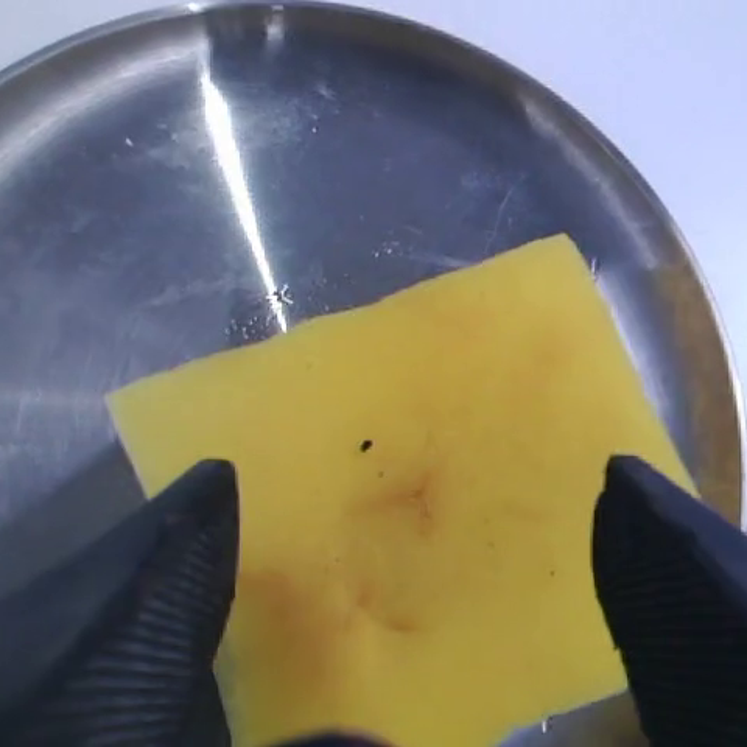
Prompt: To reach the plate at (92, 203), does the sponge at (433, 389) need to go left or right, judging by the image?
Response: left

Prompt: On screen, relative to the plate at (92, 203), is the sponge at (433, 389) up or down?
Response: down

